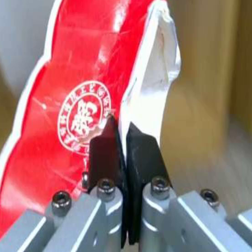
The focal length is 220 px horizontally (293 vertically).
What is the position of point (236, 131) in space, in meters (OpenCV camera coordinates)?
(0.285, 0.012, 0.611)

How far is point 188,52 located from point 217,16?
0.146 meters

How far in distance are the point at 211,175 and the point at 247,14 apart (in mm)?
274

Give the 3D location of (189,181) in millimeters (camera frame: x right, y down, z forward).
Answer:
(144, 97, 527)

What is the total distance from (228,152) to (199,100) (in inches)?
4.63

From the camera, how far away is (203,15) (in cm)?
49.6

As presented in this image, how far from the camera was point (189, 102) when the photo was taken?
57.0cm

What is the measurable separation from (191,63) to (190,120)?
0.422 ft

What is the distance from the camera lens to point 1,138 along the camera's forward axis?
60.6cm

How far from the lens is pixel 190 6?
21.33 inches

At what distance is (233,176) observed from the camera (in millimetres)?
518

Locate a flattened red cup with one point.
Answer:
(76, 119)

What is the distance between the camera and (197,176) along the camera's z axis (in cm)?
53.4

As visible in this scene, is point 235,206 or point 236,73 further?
point 236,73

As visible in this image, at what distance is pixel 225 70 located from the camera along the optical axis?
1.557 feet

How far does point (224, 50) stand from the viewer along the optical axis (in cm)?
45.5

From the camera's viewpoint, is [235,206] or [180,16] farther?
[180,16]
